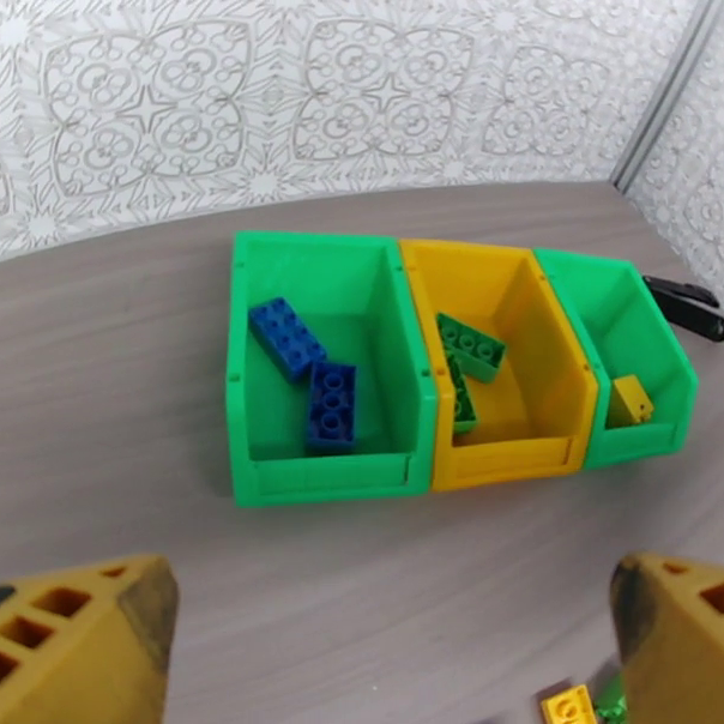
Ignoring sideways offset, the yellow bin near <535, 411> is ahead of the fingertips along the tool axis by 26 cm.
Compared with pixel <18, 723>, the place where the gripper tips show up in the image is higher.
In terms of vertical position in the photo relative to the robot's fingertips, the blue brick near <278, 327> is further up.
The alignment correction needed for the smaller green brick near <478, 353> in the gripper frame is 8 cm to the right and 10 cm down.
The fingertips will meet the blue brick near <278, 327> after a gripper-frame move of 8 cm to the left, 7 cm down and 28 cm forward.
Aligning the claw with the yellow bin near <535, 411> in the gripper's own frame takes 12 cm to the right and 14 cm down.
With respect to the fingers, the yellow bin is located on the right.
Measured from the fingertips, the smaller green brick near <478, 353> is 32 cm away.
